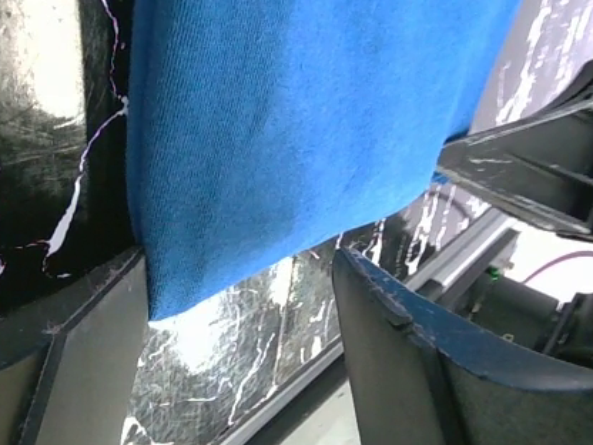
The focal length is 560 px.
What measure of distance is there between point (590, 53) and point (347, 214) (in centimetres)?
45.5

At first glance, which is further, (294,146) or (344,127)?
(344,127)

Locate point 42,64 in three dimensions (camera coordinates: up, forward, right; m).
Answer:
(0.031, 0.103, -0.050)

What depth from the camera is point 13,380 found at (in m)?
0.069

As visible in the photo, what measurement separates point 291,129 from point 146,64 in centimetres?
5.3

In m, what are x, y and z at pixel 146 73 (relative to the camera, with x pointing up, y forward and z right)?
(0.033, 0.118, -0.033)

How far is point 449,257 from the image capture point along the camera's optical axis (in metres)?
0.411

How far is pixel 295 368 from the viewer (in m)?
0.266

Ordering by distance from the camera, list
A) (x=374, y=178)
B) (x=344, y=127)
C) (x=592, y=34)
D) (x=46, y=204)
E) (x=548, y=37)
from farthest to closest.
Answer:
1. (x=592, y=34)
2. (x=548, y=37)
3. (x=374, y=178)
4. (x=344, y=127)
5. (x=46, y=204)

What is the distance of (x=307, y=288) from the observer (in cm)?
24.2

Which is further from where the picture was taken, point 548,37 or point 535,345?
point 535,345

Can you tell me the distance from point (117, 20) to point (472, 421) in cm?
10.0

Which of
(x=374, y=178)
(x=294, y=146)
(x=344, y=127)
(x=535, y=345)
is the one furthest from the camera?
(x=535, y=345)

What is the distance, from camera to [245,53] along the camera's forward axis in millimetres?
131

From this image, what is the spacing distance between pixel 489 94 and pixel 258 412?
0.230 m

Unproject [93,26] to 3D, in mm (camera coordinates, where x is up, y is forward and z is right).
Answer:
(41, 110, -42)

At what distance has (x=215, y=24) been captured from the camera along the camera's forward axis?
0.395 feet

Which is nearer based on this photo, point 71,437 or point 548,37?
point 71,437

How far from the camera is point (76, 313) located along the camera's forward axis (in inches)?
3.75

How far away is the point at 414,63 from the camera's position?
0.207 meters

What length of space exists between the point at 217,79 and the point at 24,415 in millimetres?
83

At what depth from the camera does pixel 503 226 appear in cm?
50.0

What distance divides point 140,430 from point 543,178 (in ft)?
0.731
